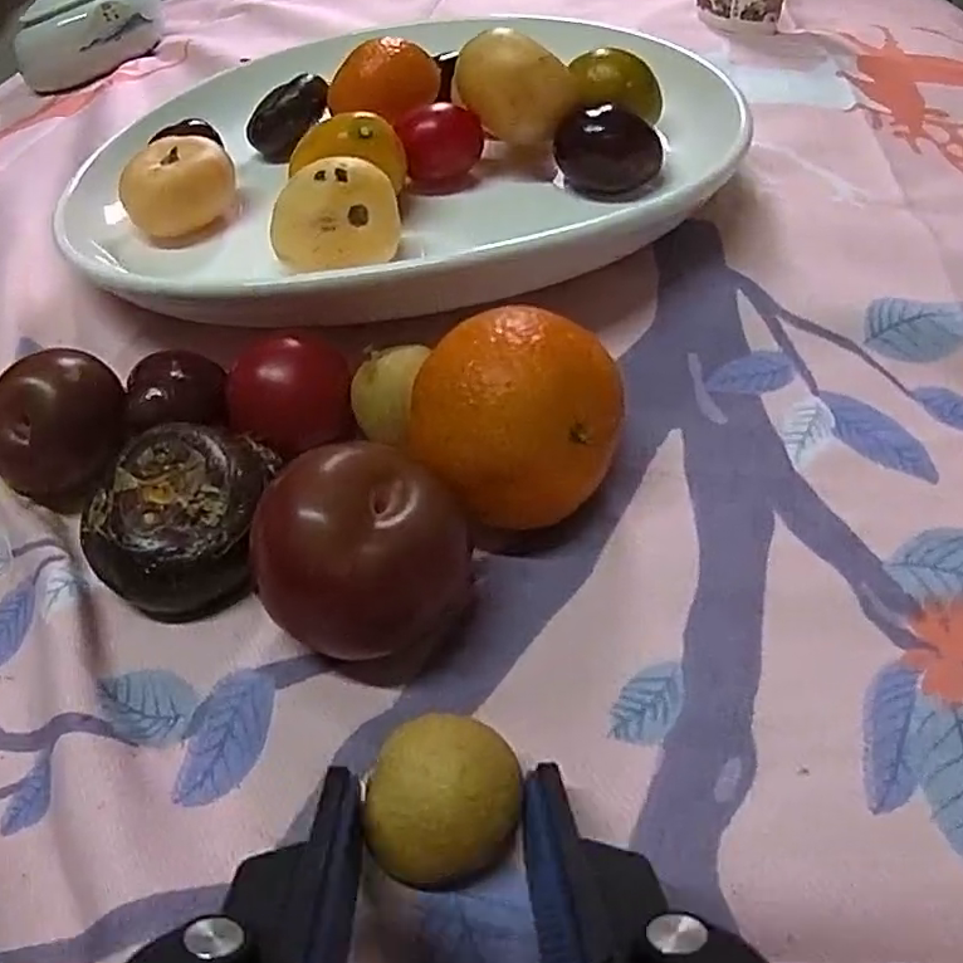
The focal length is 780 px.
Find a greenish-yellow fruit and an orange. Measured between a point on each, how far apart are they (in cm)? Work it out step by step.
Greenish-yellow fruit: at (440, 810), depth ≈ 11.2 cm
Orange: at (517, 407), depth ≈ 13.7 cm
Offset in the image plane ≈ 6.7 cm
Depth offset = 13.7 - 11.2 = 2.5 cm
Total distance = sqrt(offset in the image plane^2 + depth offset^2) = sqrt(6.7^2 + 2.5^2) = 7.2 cm
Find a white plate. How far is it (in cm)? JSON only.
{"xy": [223, 282], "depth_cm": 17.6}
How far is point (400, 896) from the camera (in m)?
0.124
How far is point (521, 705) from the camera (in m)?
0.142
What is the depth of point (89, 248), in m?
0.227
